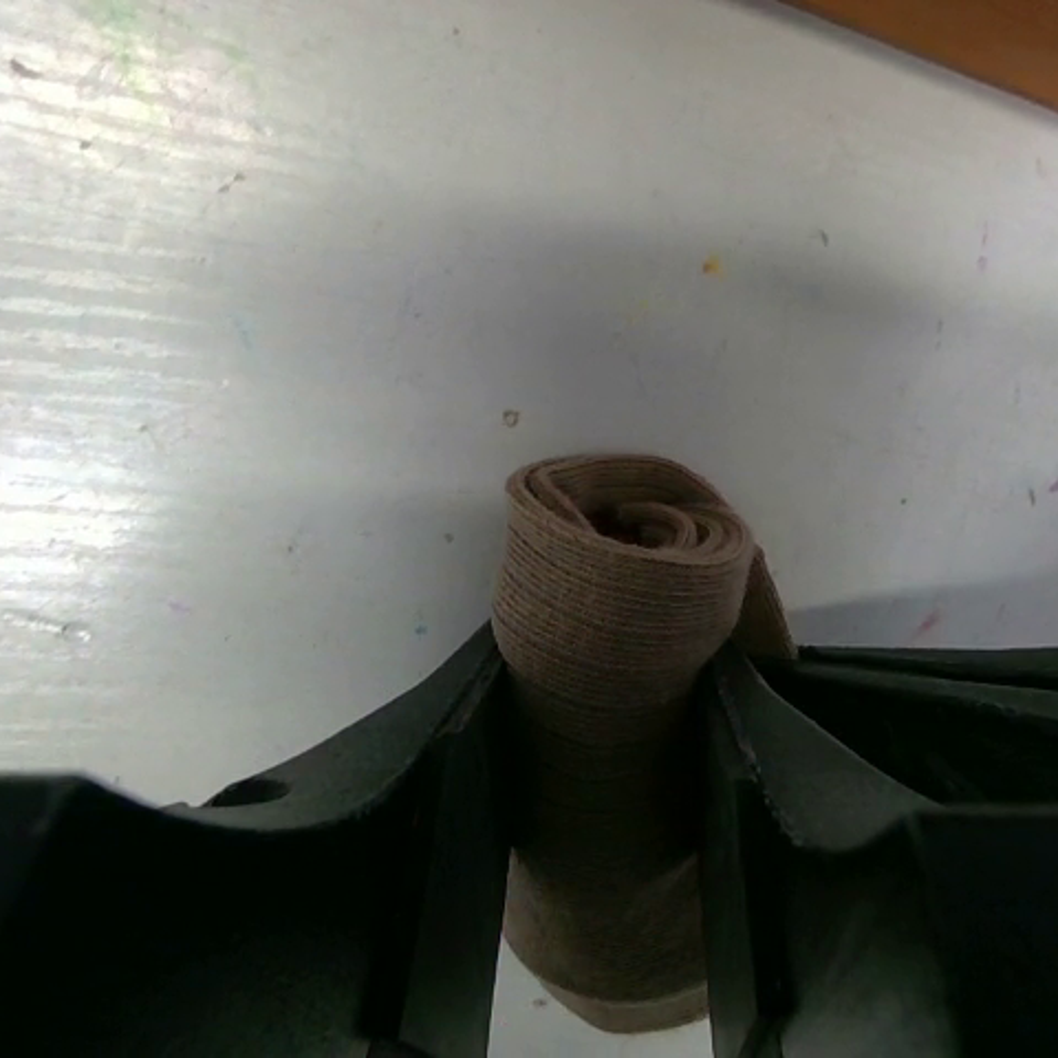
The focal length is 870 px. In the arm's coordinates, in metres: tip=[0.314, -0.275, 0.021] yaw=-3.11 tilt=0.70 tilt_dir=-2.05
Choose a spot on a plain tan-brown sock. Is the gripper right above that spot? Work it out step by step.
Plain tan-brown sock: at (631, 571)
Going straight down, the gripper lands at: (610, 637)
Error right in the picture ≈ -0.007 m, ignoring height (the point only appears right of the landing spot because of the viewpoint)
Error up in the picture ≈ 0.022 m
Picture right, in the arm's axes = (cos(yaw), sin(yaw)) = (cos(-3.11), sin(-3.11)) = (-1.000, -0.032)
Picture up, in the arm's axes = (-sin(yaw), cos(yaw)) = (0.032, -1.000)
Move = error right × picture right + error up × picture up = -0.007 × (-1.000, -0.032) + 0.022 × (0.032, -1.000) = (0.008, -0.022) m
Target = tip + move = (0.314, -0.275) + (0.008, -0.022) = (0.322, -0.297) m
Length of the move = √(0.008² + (-0.022)²) = 0.023 m
Lined up (within 0.02 m)? 0.023 ≥ 0.02, so no
